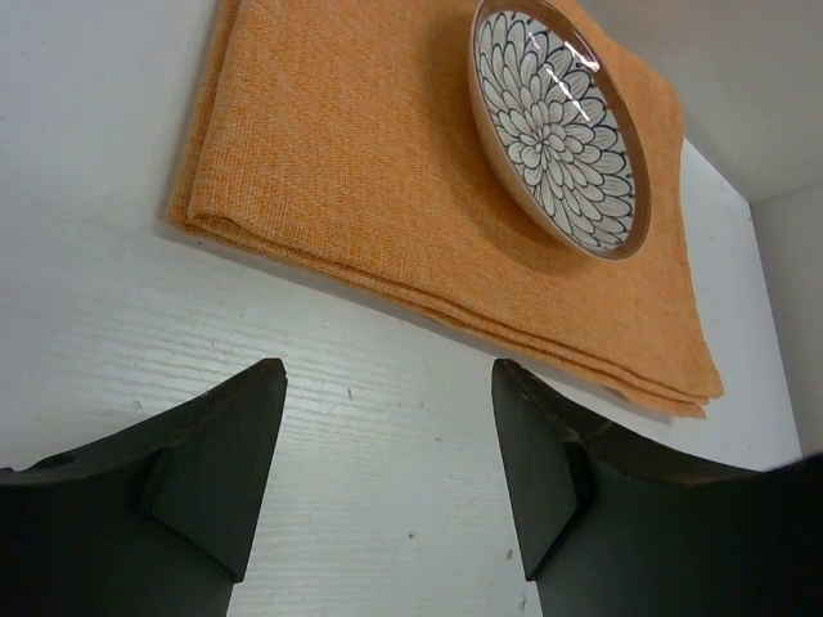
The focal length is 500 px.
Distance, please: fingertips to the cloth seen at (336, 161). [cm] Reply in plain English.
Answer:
The fingertips are 13.5 centimetres from the cloth.
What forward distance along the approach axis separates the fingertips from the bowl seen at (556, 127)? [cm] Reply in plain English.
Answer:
About 28.1 centimetres.
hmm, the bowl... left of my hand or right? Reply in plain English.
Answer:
Right, that's it.
